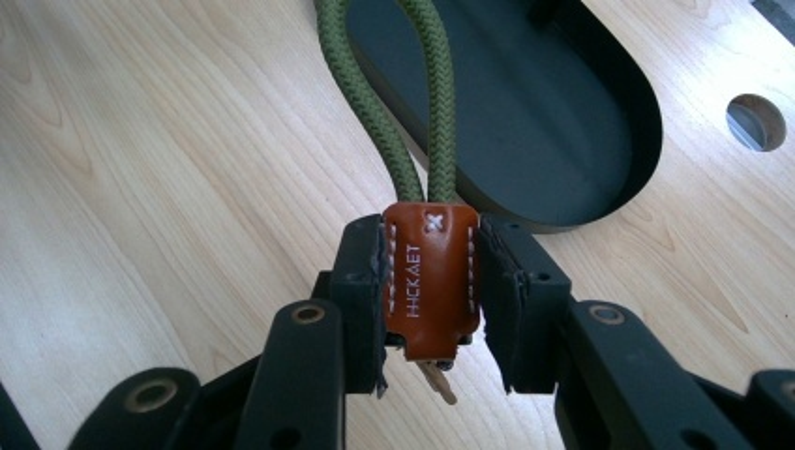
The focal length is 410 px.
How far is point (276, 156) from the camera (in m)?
0.27
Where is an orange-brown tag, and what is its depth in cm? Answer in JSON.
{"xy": [432, 304], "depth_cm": 9.6}
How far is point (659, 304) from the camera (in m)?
0.28
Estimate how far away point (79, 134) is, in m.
0.26
